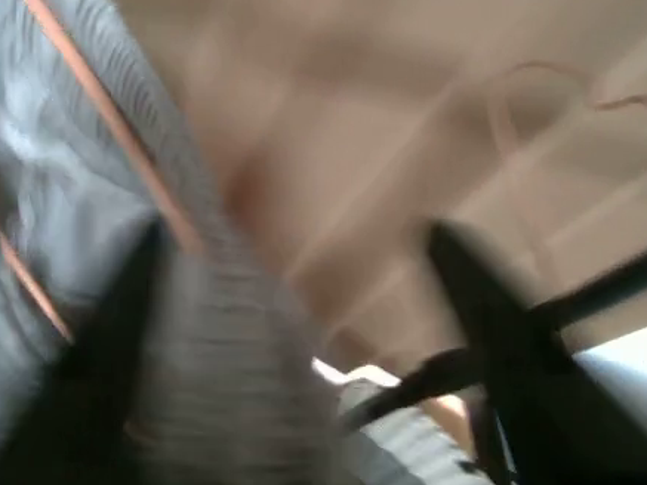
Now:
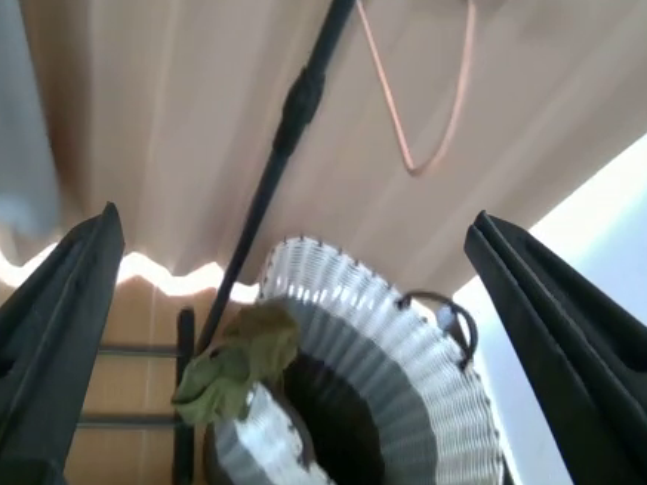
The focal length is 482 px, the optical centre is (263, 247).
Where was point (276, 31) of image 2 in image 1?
[376, 194]
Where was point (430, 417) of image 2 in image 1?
out of view
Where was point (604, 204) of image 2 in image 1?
out of view
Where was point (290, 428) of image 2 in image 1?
out of view
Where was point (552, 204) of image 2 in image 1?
[608, 334]
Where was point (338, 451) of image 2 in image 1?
out of view
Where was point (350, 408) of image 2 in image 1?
out of view
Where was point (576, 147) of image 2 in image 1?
out of view
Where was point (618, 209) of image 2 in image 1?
out of view
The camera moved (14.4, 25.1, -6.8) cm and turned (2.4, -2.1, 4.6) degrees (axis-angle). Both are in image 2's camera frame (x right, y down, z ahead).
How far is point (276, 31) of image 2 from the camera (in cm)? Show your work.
In image 1: (376, 194)
Lens distortion: small
Without the rotation = (376, 194) rotated by (-2.4, 2.1, -4.6) degrees = (390, 204)
Disparity in y = 204 - 31 = 173 px
Pixels from centre = 204 - 247 = -43 px
Depth = (focal length * move down - pixels from centre * move ahead) / disparity = (482 * 25.1 - (-43) * (-6.8)) / 173 = (12098.2 - 292.4) / 173 = 11805.8 / 173 = 68.2 cm
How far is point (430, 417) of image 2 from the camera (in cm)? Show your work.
In image 1: out of view, so can't triangulate
Estimated depth ~ 78.3 cm
